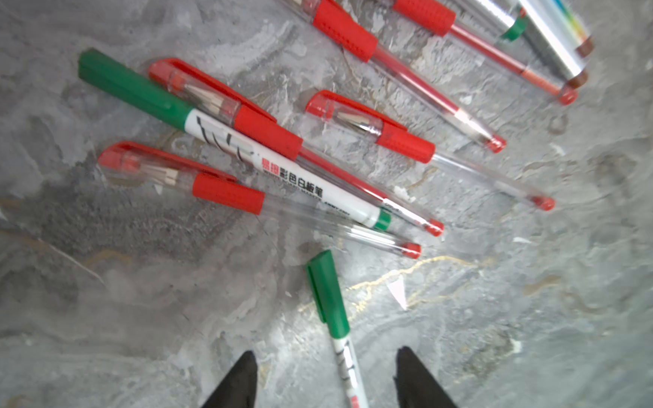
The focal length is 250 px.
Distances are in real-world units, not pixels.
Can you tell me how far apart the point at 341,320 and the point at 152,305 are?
9.1cm

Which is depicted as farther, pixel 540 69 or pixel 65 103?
pixel 540 69

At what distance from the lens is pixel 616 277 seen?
171 millimetres

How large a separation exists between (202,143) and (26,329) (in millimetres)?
108

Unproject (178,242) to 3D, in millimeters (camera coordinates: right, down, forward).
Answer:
(-69, 17, 117)

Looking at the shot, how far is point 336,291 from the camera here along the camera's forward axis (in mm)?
125

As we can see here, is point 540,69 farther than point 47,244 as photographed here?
Yes

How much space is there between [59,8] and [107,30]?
0.02 meters

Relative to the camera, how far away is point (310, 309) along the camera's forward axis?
5.16 inches

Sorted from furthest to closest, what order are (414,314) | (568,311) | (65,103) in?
(568,311)
(414,314)
(65,103)

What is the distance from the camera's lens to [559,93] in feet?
0.47

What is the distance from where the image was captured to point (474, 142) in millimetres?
142

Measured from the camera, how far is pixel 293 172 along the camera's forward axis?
0.382 ft

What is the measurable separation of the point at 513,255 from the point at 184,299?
7.33 inches

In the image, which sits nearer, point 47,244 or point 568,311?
point 47,244

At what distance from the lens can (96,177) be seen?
108mm

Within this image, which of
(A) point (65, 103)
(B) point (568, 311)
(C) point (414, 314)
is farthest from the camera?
(B) point (568, 311)

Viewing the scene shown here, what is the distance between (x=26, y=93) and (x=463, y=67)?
0.645 feet

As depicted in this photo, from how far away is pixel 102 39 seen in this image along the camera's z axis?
106mm

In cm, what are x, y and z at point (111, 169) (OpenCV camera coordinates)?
(-9.3, -1.4, 10.9)

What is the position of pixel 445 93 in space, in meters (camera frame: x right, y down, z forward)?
(0.060, -0.052, 0.131)

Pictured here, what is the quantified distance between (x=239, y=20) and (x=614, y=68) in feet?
0.71

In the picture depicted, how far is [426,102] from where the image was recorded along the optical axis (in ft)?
0.43
